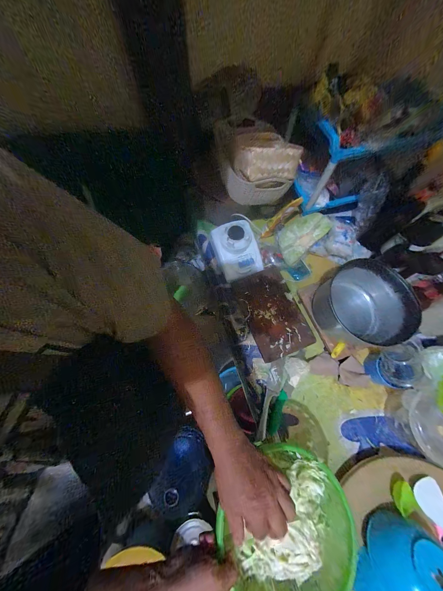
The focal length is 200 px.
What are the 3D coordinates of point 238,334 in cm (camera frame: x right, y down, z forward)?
(5.7, 12.7, 65.7)

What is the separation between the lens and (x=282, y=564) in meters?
0.332

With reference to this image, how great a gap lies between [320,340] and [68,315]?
65.6cm

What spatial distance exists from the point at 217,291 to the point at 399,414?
624mm

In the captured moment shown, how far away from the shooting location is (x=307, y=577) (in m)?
0.325

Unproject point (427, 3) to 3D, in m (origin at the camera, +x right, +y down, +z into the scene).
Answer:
(0.451, -0.636, 0.438)

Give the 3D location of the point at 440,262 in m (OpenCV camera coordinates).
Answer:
(0.601, -0.089, 0.551)

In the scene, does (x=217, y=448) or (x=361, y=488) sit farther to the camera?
(x=361, y=488)

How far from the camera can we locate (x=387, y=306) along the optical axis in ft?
1.860

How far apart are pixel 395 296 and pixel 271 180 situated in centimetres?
46.4

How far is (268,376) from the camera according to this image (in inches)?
23.86

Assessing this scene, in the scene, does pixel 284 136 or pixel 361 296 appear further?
pixel 284 136

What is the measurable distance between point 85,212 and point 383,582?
87.9 cm

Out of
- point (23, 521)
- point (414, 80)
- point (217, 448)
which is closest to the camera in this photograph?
point (23, 521)

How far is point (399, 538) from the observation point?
451 millimetres

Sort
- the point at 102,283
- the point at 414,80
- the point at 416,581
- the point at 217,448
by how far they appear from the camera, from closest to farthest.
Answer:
the point at 102,283 < the point at 217,448 < the point at 416,581 < the point at 414,80

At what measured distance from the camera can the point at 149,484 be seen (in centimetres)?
29.4

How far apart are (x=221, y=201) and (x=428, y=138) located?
23.12 inches

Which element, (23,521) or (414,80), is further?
(414,80)

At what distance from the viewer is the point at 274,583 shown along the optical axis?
337 mm

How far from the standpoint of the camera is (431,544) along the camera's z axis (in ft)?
1.391

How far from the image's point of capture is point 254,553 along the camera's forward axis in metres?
0.350

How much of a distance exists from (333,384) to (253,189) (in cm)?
61.8
